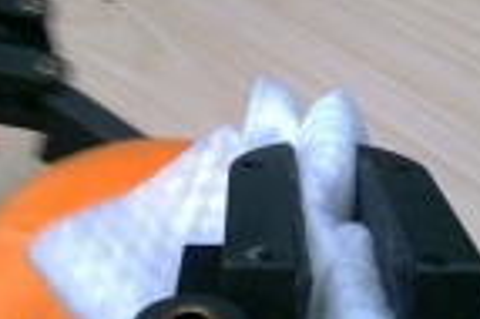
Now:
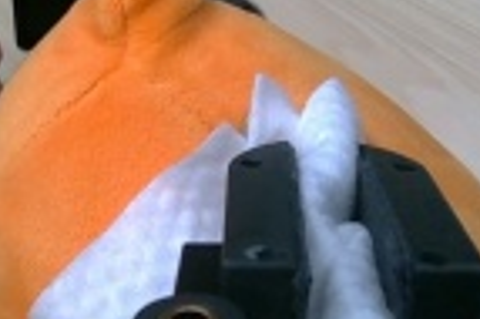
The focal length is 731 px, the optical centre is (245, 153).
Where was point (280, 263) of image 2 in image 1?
on the gripper
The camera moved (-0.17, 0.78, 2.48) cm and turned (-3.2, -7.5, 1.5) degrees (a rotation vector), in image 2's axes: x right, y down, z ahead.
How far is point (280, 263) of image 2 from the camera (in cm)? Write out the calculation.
Same point in image 1: it moves with the camera, so can't triangulate
Estimated depth ≈ 7.5 cm
